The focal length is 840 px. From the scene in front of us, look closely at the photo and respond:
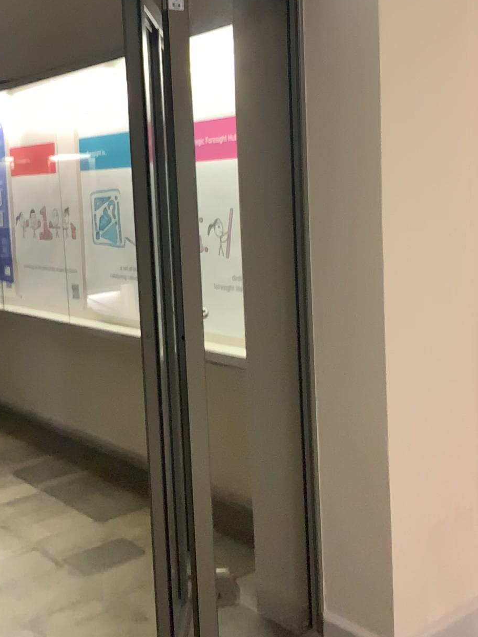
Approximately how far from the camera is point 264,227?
283 centimetres

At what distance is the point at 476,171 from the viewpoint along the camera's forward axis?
2.61 m

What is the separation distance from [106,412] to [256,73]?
107 inches

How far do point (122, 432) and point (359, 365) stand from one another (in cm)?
255

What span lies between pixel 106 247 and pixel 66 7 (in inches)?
55.3

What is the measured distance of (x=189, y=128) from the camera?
260 cm

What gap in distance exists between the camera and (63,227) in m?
4.81

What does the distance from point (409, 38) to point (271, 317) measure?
1005 mm

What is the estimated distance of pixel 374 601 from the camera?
106 inches

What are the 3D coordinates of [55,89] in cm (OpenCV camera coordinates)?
(-102, -127, 457)

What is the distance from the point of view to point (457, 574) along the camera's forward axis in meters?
2.84

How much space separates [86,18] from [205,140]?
4.11ft

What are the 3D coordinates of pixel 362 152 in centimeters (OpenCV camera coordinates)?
(36, -48, 244)

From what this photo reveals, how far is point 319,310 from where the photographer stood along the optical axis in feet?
8.74

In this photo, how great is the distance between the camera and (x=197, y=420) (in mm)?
2452

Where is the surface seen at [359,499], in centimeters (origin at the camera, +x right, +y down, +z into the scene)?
(37, 56, 267)

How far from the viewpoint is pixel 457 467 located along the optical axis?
9.15 feet

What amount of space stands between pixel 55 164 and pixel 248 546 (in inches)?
104
